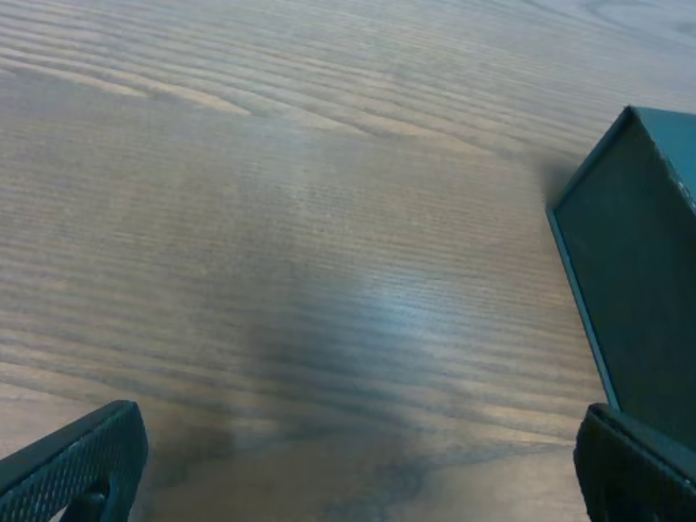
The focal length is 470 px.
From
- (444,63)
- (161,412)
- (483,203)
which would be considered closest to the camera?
(161,412)

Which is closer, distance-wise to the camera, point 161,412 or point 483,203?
point 161,412

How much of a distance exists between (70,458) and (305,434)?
12.6 cm

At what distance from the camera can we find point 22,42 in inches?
11.41

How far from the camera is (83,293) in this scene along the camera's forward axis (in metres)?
0.208

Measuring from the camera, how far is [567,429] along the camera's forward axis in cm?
21.1

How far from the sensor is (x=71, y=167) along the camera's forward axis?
0.244 metres

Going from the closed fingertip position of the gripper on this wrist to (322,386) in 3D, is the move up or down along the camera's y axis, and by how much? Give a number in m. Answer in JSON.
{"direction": "down", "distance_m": 0.020}

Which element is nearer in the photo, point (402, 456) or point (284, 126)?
point (402, 456)

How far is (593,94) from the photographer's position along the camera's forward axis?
372mm

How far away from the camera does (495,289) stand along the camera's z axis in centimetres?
24.7

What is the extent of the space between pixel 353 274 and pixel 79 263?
0.127 meters

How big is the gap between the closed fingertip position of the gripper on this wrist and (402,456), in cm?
11.0

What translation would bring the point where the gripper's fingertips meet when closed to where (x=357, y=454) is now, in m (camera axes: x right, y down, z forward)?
(0.003, 0.044, 0.095)

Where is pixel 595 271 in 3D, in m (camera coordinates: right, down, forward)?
(0.126, 0.006, 0.237)

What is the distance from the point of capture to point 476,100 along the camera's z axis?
33.9 cm

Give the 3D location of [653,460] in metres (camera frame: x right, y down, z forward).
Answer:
(0.046, 0.030, 0.069)

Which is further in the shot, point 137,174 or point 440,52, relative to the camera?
point 440,52

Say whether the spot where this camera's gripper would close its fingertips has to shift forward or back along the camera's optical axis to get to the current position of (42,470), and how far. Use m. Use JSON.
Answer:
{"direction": "back", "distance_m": 0.027}

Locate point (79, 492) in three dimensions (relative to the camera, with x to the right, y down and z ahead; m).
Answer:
(-0.044, 0.038, 0.077)

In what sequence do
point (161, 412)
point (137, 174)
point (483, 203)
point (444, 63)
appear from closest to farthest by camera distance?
point (161, 412) → point (137, 174) → point (483, 203) → point (444, 63)

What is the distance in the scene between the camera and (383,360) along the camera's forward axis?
8.44 inches

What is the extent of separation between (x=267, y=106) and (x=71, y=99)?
0.111 m

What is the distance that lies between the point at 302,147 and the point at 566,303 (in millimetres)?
174

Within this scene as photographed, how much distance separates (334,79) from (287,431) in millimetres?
235

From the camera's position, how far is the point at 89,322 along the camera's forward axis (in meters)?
0.201

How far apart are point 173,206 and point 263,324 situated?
0.080 metres
